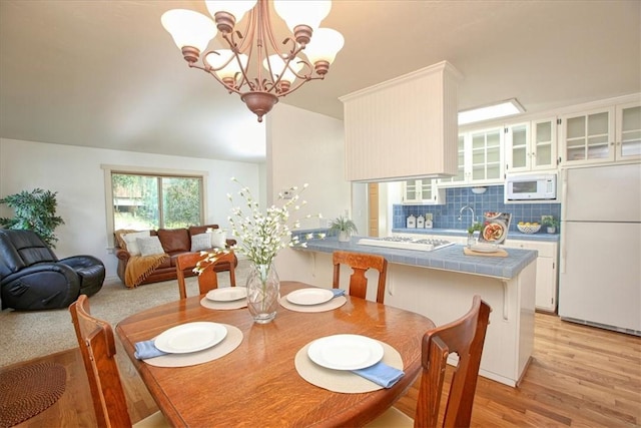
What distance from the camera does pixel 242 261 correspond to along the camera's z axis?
6.63 m

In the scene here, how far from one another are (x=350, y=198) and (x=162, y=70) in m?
2.41

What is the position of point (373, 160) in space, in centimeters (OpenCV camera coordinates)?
(48, -48, 270)

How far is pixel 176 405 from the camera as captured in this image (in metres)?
0.78

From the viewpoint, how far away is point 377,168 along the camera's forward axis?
2.67m

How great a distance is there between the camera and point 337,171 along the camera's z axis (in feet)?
11.6

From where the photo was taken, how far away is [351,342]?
1071 mm

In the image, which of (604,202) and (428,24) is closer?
(428,24)

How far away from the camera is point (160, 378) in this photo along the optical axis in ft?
2.97

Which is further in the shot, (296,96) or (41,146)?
(41,146)

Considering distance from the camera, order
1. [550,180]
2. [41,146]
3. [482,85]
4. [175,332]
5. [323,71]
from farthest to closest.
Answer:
1. [41,146]
2. [550,180]
3. [482,85]
4. [323,71]
5. [175,332]

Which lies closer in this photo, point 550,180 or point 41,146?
point 550,180

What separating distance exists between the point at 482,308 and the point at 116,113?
4570mm

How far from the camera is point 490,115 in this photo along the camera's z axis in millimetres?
3418

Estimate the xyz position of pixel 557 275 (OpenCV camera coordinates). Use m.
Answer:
(2.57, 0.66, 3.20)

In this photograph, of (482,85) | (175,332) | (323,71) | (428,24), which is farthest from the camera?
(482,85)

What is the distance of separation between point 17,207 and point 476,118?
6.36 meters

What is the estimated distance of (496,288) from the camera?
201 centimetres

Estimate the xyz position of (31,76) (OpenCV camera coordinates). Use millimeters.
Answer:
(-2726, -1295, 2789)

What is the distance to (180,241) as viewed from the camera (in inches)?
226

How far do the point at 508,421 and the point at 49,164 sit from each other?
6659 mm

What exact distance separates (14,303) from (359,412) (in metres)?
4.75

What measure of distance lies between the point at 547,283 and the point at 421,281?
1.92 m
